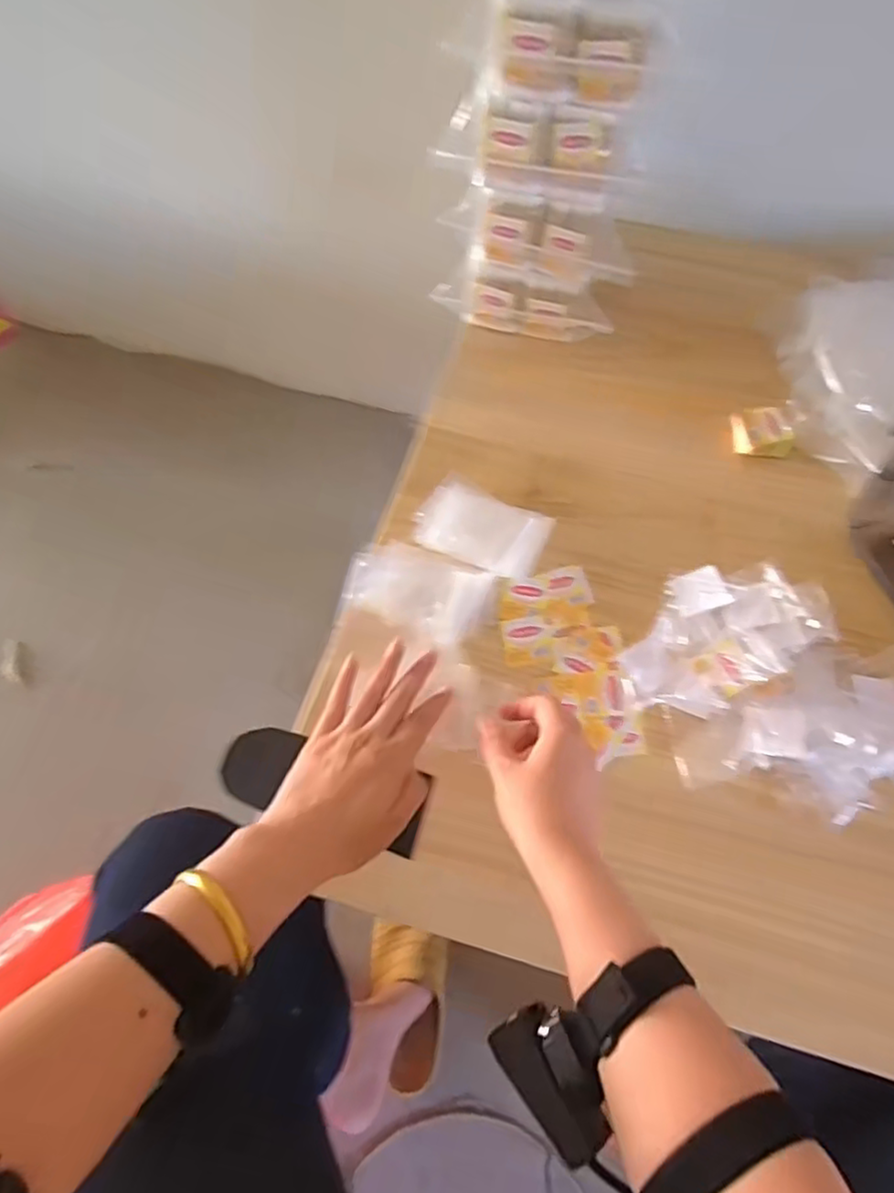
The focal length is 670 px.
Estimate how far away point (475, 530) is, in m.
0.605
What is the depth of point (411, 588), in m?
0.564
